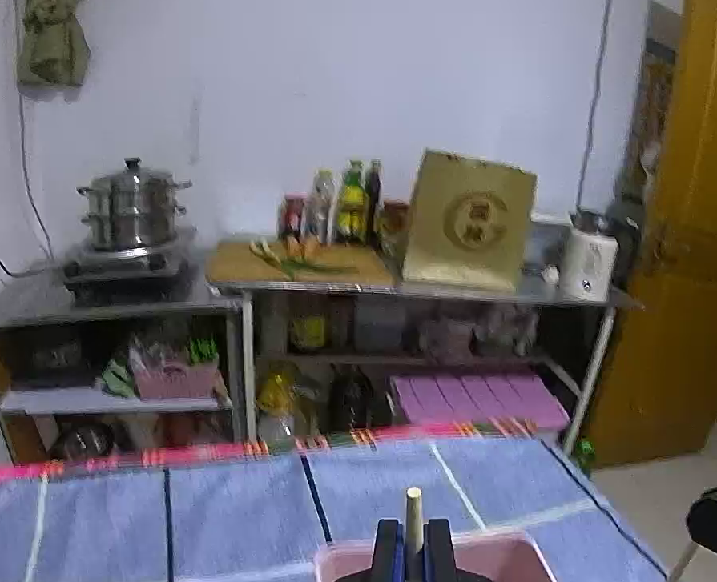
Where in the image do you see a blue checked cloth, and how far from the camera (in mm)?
[102,567], 372 mm

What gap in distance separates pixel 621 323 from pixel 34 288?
1.721 meters

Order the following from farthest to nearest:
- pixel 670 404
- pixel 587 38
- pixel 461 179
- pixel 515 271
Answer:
pixel 670 404 → pixel 587 38 → pixel 515 271 → pixel 461 179

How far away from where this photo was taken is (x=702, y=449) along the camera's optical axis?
5.873 feet

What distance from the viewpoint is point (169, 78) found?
1333 millimetres

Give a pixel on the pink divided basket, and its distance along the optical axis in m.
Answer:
[523,571], 0.278 m

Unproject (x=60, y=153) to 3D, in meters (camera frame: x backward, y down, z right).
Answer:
(-1.324, -0.491, -0.943)

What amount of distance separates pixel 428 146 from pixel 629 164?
2.595 ft

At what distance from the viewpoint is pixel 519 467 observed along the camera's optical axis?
0.566 meters

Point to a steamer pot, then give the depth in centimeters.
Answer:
(130, 215), 113.2 centimeters

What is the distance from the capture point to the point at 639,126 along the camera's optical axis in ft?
5.166

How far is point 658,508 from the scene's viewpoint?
55.51 inches

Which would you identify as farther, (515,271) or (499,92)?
(499,92)

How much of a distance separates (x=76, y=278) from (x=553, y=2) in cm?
165.2

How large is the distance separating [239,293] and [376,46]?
0.879m

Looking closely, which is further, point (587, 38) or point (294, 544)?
point (587, 38)

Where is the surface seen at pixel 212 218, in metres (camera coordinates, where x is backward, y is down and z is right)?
(-1.494, -0.239, -0.454)

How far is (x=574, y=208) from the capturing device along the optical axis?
1.668 metres

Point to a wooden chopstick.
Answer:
(412, 515)

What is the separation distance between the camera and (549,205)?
1.652 metres

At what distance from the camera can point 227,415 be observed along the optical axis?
1235 mm
